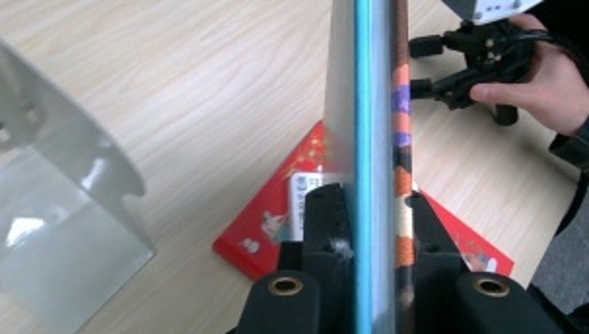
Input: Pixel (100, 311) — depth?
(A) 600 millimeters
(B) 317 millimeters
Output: (B)
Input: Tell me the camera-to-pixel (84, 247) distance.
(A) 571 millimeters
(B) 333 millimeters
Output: (B)
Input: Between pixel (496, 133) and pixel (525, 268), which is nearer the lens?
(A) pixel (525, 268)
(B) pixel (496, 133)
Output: (A)
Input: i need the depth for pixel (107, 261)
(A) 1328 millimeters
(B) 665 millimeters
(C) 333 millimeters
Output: (C)
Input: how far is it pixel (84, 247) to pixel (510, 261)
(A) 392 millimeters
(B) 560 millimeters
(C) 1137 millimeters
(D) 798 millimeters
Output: (A)
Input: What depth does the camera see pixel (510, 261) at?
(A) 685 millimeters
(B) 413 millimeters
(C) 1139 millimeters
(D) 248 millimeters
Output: (B)
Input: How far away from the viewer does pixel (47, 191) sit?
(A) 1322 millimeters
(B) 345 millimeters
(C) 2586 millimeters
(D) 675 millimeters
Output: (B)
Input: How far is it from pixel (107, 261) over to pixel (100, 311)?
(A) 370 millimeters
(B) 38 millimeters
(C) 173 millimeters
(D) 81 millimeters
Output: (B)
